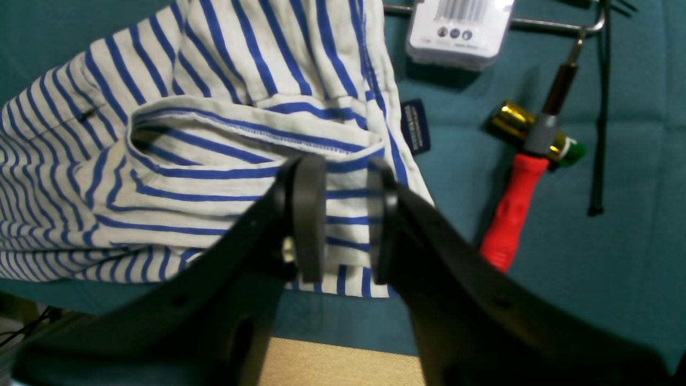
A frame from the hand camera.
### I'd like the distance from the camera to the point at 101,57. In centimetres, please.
20.0

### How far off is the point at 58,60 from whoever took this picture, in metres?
0.226

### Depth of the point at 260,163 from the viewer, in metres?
0.182

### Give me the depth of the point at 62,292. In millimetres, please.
269

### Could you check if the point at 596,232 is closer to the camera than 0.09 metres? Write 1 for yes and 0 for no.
0

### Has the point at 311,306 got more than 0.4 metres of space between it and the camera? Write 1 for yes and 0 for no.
0

